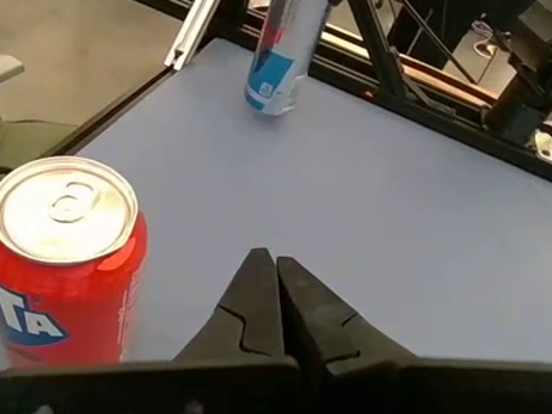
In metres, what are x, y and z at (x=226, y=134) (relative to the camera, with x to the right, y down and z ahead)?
(-0.048, -0.070, 0.430)

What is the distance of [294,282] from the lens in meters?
0.088

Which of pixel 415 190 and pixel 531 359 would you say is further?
pixel 415 190

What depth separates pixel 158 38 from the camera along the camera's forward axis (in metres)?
2.146

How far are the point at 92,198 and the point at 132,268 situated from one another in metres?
0.032

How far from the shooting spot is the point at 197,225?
1.108 ft

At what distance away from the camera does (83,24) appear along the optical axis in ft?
6.721

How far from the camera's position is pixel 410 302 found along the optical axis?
1.150 feet

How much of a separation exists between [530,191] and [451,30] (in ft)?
1.578

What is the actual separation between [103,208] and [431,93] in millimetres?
494

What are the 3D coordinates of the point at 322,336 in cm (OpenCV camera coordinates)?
(0.7, 1.9, 6.9)

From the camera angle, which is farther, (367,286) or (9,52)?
(9,52)

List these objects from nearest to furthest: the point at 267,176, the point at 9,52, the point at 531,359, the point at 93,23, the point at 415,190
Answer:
the point at 531,359 < the point at 267,176 < the point at 415,190 < the point at 9,52 < the point at 93,23

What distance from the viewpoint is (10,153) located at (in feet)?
1.079

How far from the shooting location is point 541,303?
395 mm

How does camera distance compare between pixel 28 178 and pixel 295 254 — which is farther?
pixel 295 254

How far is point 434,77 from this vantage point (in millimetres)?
600

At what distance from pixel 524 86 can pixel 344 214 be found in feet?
0.866

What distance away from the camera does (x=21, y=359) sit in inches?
7.63

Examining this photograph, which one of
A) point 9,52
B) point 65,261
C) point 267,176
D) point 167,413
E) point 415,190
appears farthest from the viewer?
point 9,52

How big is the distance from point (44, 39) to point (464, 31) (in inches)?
67.88

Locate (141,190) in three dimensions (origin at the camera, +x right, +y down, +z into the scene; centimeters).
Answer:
(-10.5, -1.3, 34.5)

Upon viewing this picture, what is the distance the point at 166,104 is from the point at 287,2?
0.149 metres
